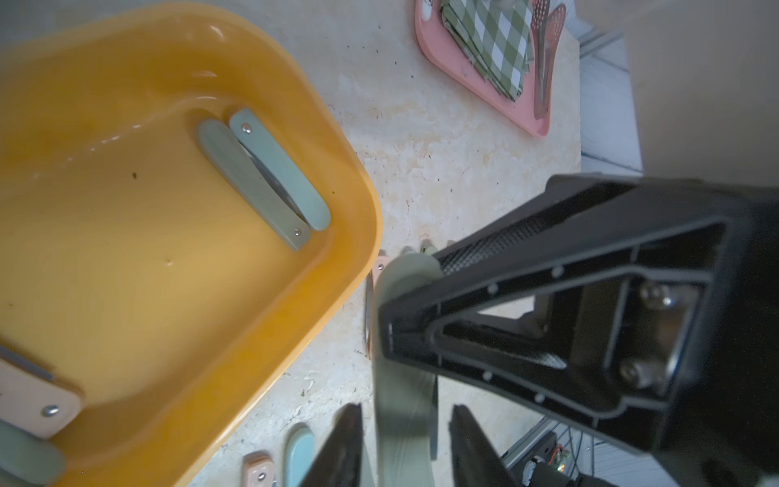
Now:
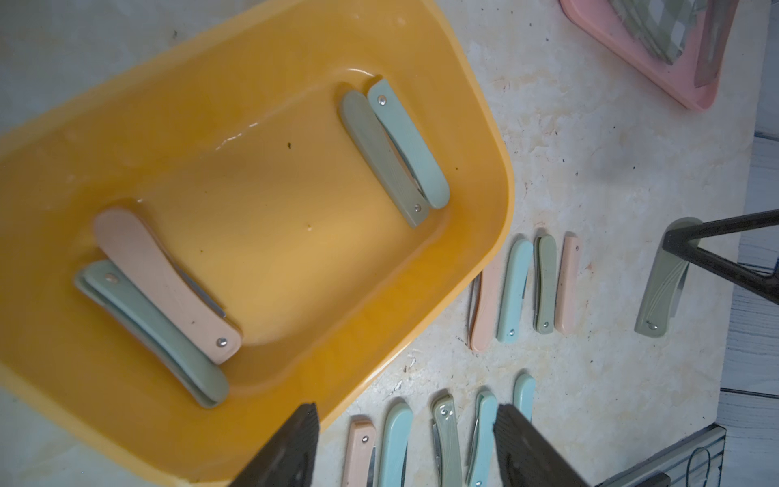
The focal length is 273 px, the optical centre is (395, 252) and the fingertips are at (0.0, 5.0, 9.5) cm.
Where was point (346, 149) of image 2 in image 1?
[209, 177]
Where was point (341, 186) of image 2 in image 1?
[207, 216]
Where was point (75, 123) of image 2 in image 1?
out of view
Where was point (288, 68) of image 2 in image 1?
[119, 95]
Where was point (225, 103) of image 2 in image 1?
[28, 133]
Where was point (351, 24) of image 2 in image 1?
[191, 55]
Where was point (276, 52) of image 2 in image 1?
[95, 80]
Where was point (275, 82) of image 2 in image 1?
[103, 109]
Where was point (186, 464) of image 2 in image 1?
out of view
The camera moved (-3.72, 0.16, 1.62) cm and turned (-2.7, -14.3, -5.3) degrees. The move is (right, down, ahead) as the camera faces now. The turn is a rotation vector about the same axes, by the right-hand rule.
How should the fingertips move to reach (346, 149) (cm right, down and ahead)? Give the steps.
Match in image 1: (209, 177)
Lens distortion: small
Corrected for the turn = (209, 177) rotated by (2.7, 14.3, 5.3) degrees = (301, 161)
Disparity in x = 301 − 346 = -45 px
Pixels from centre = 301 − 395 = -94 px
Depth = (focal length × move right − pixels from centre × move ahead) / disparity = (273 × (-3.72) − (-94) × 1.62) / (-45) = (-1015.56 − (-152.28)) / (-45) = -863.28 / (-45) = 19.2 cm
Right of the camera ≈ -3.5 cm
Down from the camera ≈ -6.9 cm
From the fingertips = (right, down, depth) − fingertips = (-3.5, -6.9, 19.2) − (0.0, 5.0, 9.5) = (-3.5, -11.9, 9.7) cm
Between the fingers? no
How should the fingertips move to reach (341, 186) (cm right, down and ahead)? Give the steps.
Match in image 1: (207, 216)
Lens distortion: small
Corrected for the turn = (207, 216) rotated by (2.7, 14.3, 5.3) degrees = (297, 196)
Disparity in x = 297 − 341 = -44 px
Pixels from centre = 297 − 395 = -98 px
Depth = (focal length × move right − pixels from centre × move ahead) / disparity = (273 × (-3.72) − (-98) × 1.62) / (-44) = (-1015.56 − (-158.76)) / (-44) = -856.8 / (-44) = 19.5 cm
Right of the camera ≈ -3.9 cm
Down from the camera ≈ -4.5 cm
From the fingertips = (right, down, depth) − fingertips = (-3.9, -4.5, 19.5) − (0.0, 5.0, 9.5) = (-3.9, -9.5, 10.0) cm
Between the fingers? no
